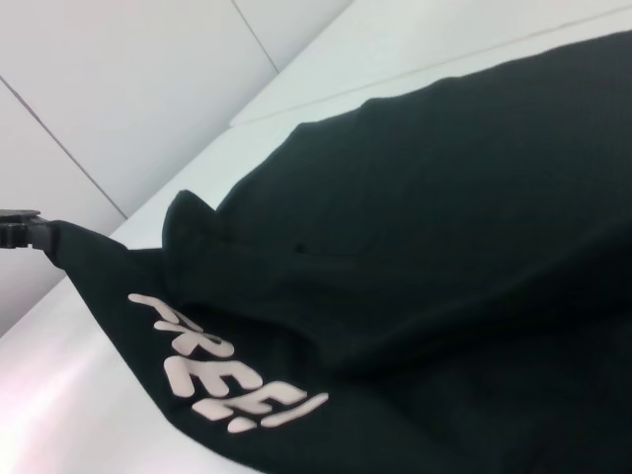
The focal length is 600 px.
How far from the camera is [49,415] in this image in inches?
20.04

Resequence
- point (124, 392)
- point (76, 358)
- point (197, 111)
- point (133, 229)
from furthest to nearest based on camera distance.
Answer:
point (197, 111) > point (133, 229) > point (76, 358) > point (124, 392)

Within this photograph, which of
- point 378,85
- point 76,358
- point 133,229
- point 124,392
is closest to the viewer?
point 124,392

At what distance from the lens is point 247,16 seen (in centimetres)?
106.4

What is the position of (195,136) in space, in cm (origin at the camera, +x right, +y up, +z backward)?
(-21.5, 17.6, -102.1)

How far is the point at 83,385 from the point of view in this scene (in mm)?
519

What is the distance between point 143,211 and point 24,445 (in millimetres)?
435

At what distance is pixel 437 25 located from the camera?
759 millimetres

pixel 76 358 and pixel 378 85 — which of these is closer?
pixel 76 358

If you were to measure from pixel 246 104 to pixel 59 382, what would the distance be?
653 millimetres

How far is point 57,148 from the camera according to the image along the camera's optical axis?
2.922 feet

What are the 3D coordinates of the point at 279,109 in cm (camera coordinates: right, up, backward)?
(-6.1, 19.3, -88.4)

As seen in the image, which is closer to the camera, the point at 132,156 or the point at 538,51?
the point at 538,51

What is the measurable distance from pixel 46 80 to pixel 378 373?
0.761m

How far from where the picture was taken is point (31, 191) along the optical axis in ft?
2.866

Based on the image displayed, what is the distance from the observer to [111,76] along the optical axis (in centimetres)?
92.7

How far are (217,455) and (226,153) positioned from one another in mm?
580

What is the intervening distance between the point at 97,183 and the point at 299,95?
342 millimetres

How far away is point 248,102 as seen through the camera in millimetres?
1079

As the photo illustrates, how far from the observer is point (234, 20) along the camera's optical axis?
1.049 metres

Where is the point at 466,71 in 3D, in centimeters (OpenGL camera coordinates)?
(14.1, 16.4, -58.5)

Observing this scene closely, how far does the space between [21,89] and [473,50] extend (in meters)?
0.627

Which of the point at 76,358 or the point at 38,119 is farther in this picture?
the point at 38,119
